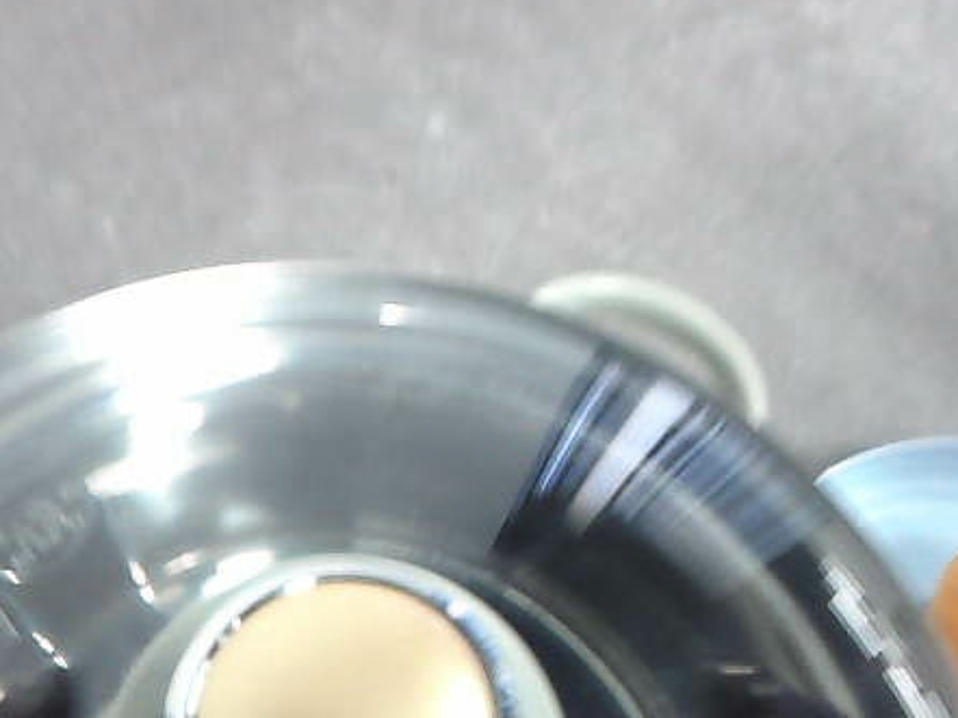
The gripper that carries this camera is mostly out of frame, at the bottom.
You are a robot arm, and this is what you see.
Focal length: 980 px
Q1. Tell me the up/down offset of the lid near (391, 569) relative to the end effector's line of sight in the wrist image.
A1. Up by 0.012 metres

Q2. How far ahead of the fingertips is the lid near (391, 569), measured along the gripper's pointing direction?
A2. About 0.014 metres

